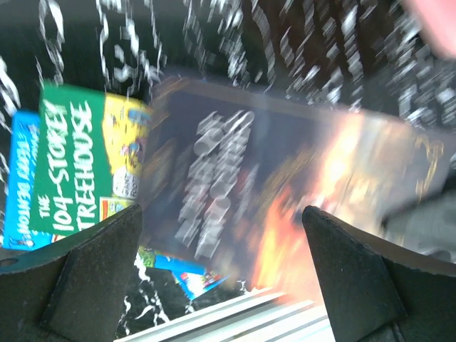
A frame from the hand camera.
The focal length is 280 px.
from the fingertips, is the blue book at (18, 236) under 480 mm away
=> Yes.
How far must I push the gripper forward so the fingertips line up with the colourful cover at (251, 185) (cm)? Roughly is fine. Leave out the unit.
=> 5
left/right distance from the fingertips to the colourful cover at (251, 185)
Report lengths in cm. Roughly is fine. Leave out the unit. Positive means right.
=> 2
